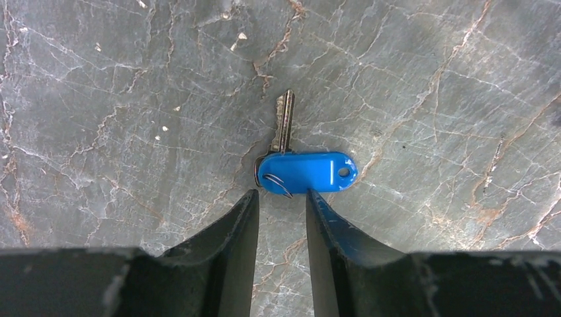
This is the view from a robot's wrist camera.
gap fingertips the blue-tagged key seen at x=291, y=173: 0.6in
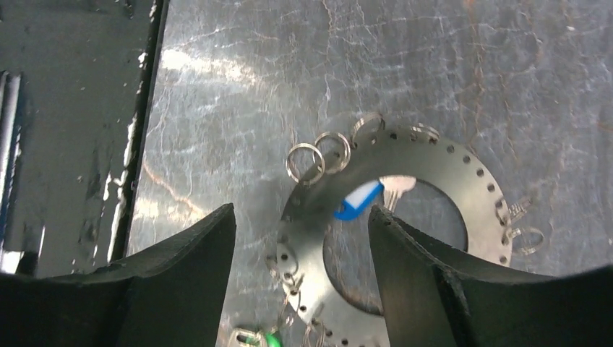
gap fingertips the blue-tagged key seen at x=358, y=199: 1.9in
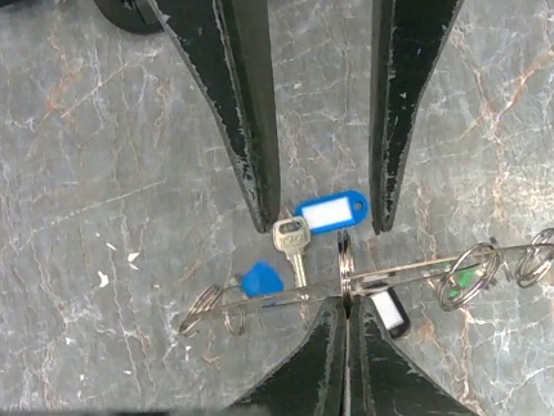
gap fingertips the blue tag seen at x=260, y=283: 8.3in
